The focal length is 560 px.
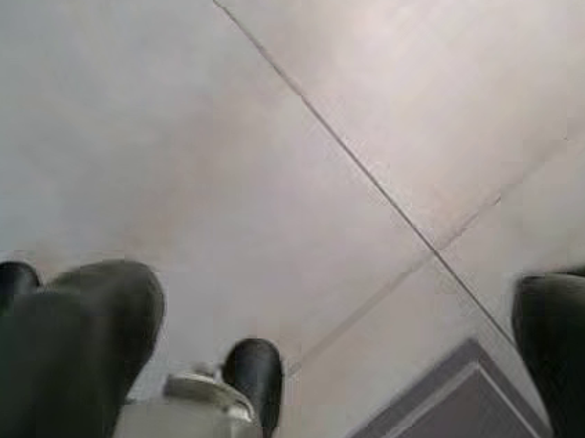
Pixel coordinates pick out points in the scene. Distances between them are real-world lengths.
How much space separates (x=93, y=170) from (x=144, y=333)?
568 mm

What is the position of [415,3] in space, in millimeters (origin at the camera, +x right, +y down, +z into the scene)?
(137, -239, 629)

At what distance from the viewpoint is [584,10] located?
2.075 ft

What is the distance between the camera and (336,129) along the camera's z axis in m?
0.624

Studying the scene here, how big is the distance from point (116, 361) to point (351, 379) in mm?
564

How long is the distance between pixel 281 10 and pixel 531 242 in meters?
0.379

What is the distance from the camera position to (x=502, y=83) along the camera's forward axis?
0.627 metres

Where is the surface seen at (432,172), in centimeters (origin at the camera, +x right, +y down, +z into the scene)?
(15.5, -5.2, 62.3)

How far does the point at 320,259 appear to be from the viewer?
2.036 feet

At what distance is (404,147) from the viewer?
624 mm

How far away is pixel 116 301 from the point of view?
3.25 inches

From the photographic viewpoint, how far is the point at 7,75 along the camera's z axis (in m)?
0.628

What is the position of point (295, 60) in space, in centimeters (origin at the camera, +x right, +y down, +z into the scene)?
(0.3, -17.5, 62.6)

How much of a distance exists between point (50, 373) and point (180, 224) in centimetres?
56.7

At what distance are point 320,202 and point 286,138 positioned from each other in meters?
0.079

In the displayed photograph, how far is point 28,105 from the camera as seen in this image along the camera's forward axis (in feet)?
2.056

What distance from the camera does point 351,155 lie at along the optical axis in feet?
2.046

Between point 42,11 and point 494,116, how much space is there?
1.683ft
